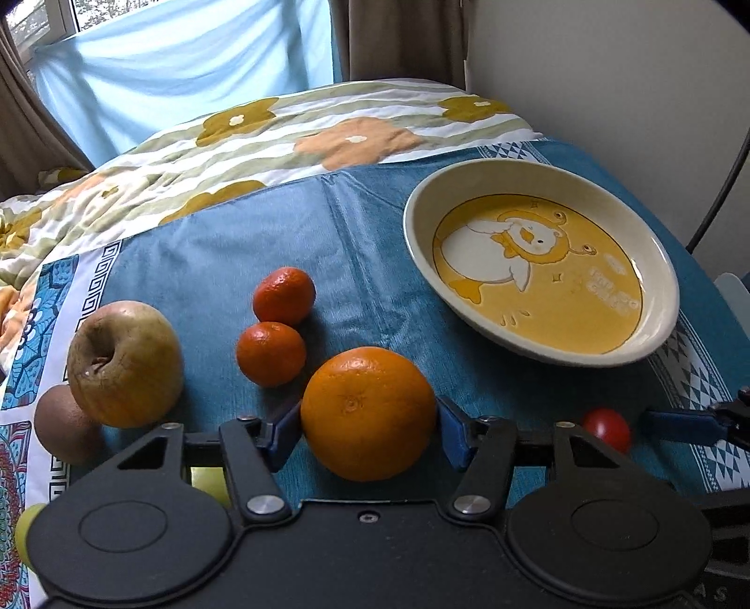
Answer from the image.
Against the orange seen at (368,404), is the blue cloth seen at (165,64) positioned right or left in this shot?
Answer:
left
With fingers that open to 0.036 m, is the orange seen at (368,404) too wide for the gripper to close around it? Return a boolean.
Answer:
true
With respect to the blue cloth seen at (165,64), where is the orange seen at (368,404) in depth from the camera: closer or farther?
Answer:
closer
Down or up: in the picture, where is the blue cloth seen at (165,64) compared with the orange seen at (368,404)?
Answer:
up
